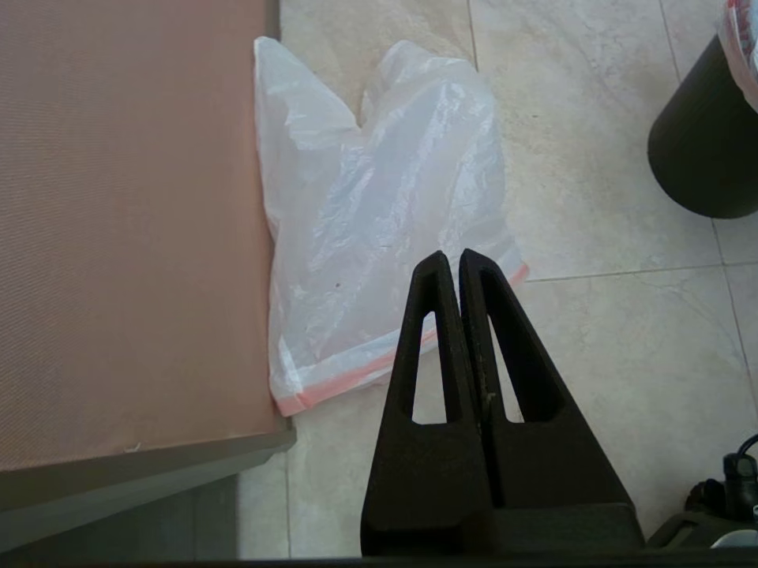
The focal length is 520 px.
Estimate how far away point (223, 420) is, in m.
0.44
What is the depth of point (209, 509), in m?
0.66
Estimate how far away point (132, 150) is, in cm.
33.2
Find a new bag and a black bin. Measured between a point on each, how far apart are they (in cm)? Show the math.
New bag: at (380, 220), depth ≈ 58.3 cm
Black bin: at (711, 158), depth ≈ 62.9 cm
Gap in the image plane ≈ 41.3 cm
Depth gap = 62.9 - 58.3 = 4.6 cm
Distance = √(gap in the image plane² + depth gap²) = √(41.3² + 4.6²) = 41.6 cm
